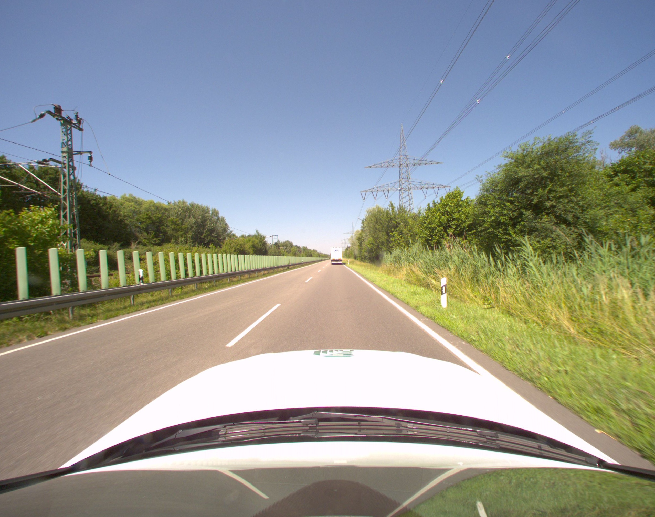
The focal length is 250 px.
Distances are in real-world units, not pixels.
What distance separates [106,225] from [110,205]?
6.62 meters

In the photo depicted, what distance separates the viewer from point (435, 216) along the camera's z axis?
57.6 feet

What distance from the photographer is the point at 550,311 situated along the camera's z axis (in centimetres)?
498

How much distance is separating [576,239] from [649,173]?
949cm

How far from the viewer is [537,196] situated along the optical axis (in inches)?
327

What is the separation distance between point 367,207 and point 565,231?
3943 centimetres

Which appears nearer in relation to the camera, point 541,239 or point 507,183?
point 541,239

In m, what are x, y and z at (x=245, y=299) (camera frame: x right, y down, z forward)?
(-3.14, 1.55, 9.57)

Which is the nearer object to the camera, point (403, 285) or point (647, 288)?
point (647, 288)

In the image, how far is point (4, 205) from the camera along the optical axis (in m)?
7.76

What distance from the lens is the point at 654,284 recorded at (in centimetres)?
476

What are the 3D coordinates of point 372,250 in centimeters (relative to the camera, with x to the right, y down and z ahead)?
(801, -146, 4465)

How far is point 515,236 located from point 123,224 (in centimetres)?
6056

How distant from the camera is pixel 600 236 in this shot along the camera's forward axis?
26.0ft

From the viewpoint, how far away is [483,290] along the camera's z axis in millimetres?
8152

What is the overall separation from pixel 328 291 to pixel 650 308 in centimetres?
896

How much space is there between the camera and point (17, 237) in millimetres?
7958

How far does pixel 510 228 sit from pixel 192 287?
14510 mm

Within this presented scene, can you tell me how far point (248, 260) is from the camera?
69.2 ft

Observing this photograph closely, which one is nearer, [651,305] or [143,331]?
[651,305]

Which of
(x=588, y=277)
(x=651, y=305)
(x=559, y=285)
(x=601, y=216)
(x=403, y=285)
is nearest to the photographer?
(x=651, y=305)

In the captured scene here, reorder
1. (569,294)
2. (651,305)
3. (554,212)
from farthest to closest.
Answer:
1. (554,212)
2. (569,294)
3. (651,305)

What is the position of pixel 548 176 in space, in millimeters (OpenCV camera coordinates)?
(7763, -2860, 8626)
